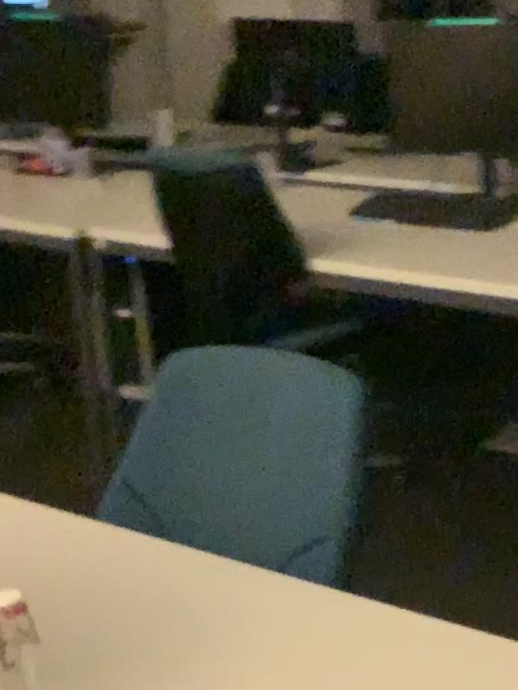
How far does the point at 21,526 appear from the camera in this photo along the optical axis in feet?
6.06

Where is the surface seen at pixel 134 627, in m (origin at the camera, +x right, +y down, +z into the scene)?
(-0.14, 0.32, 1.55)

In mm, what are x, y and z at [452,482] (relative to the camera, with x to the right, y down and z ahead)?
(542, 386, 3767)

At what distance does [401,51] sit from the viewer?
12.7 feet

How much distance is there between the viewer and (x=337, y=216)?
3.76 metres

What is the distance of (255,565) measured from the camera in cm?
180

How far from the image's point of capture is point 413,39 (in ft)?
12.6

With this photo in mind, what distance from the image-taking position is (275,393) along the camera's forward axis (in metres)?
1.80

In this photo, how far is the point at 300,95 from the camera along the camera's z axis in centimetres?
450

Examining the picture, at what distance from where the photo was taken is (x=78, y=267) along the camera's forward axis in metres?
3.99

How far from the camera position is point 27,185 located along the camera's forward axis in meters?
4.60
